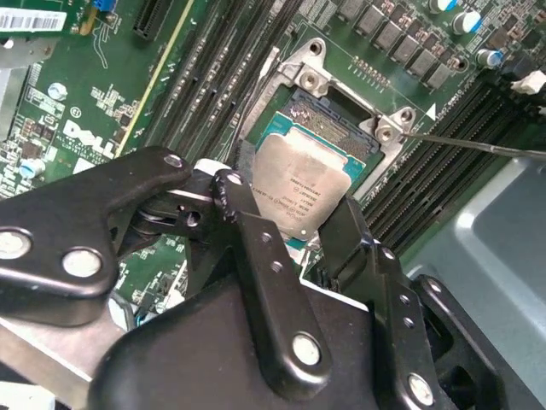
Input: Judging from the image, how far is the cpu near (303, 189) from the spot at (337, 159), in meters? Round it.
Output: 0.02 m
Input: Judging from the image, how far is the open socket near (328, 115) from the spot at (281, 155), in meters? Round it.
Output: 0.04 m
Input: Judging from the image, how far is the spot at (384, 112) from the spot at (68, 341), in meters? Round it.
Output: 0.16 m
Input: Judging from the image, how far is the spot at (30, 72) from the spot at (303, 220), in meters? Round it.
Output: 0.15 m
Input: Need depth of the open socket near (328, 115) from the camera. [meters] Round it.
Output: 0.17 m
